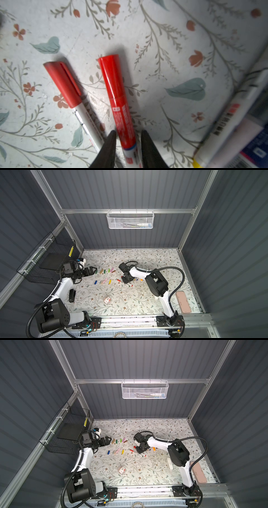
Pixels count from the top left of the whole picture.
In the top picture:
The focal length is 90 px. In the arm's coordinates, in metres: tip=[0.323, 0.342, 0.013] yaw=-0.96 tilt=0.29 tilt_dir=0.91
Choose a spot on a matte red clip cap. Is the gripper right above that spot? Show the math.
Matte red clip cap: pixel (62, 82)
Where the gripper would land: (128, 135)
Offset right in the image ≈ -0.056 m
Offset up in the image ≈ 0.051 m
Image right, in the arm's axes = (cos(yaw), sin(yaw)) = (cos(-0.96), sin(-0.96)) = (0.574, -0.819)
Image up, in the arm's axes = (-sin(yaw), cos(yaw)) = (0.819, 0.574)
Move = offset right × image right + offset up × image up = -0.056 × (0.574, -0.819) + 0.051 × (0.819, 0.574) = (0.010, 0.075) m
Target = tip + move = (0.323, 0.342) + (0.010, 0.075) = (0.333, 0.417) m
Distance to move = √(0.010² + 0.075²) = 0.076 m
Lined up (within 0.02 m)? 0.076 ≥ 0.02, so no
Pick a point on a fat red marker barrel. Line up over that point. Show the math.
Fat red marker barrel: pixel (124, 119)
Where the gripper would land: (128, 135)
Offset right in the image ≈ -0.002 m
Offset up in the image ≈ 0.023 m
Image right, in the arm's axes = (cos(yaw), sin(yaw)) = (cos(-0.96), sin(-0.96)) = (0.574, -0.819)
Image up, in the arm's axes = (-sin(yaw), cos(yaw)) = (0.819, 0.574)
Move = offset right × image right + offset up × image up = -0.002 × (0.574, -0.819) + 0.023 × (0.819, 0.574) = (0.018, 0.015) m
Target = tip + move = (0.323, 0.342) + (0.018, 0.015) = (0.341, 0.357) m
Distance to move = √(0.018² + 0.015²) = 0.023 m
Lined up before the move (within 0.02 m)? 0.023 ≥ 0.02, so no
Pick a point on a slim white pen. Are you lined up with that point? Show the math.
Slim white pen: pixel (85, 127)
Where the gripper would land: (128, 135)
Offset right in the image ≈ -0.039 m
Offset up in the image ≈ 0.012 m
Image right, in the arm's axes = (cos(yaw), sin(yaw)) = (cos(-0.96), sin(-0.96)) = (0.574, -0.819)
Image up, in the arm's axes = (-sin(yaw), cos(yaw)) = (0.819, 0.574)
Move = offset right × image right + offset up × image up = -0.039 × (0.574, -0.819) + 0.012 × (0.819, 0.574) = (-0.013, 0.039) m
Target = tip + move = (0.323, 0.342) + (-0.013, 0.039) = (0.310, 0.381) m
Distance to move = √((-0.013)² + 0.039²) = 0.041 m
Lined up (within 0.02 m)? 0.041 ≥ 0.02, so no
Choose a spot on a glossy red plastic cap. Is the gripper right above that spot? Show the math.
Glossy red plastic cap: pixel (110, 75)
Where the gripper would land: (128, 135)
Offset right in the image ≈ -0.013 m
Offset up in the image ≈ 0.058 m
Image right, in the arm's axes = (cos(yaw), sin(yaw)) = (cos(-0.96), sin(-0.96)) = (0.574, -0.819)
Image up, in the arm's axes = (-sin(yaw), cos(yaw)) = (0.819, 0.574)
Move = offset right × image right + offset up × image up = -0.013 × (0.574, -0.819) + 0.058 × (0.819, 0.574) = (0.040, 0.044) m
Target = tip + move = (0.323, 0.342) + (0.040, 0.044) = (0.363, 0.386) m
Distance to move = √(0.040² + 0.044²) = 0.059 m
Lined up (within 0.02 m)? 0.059 ≥ 0.02, so no
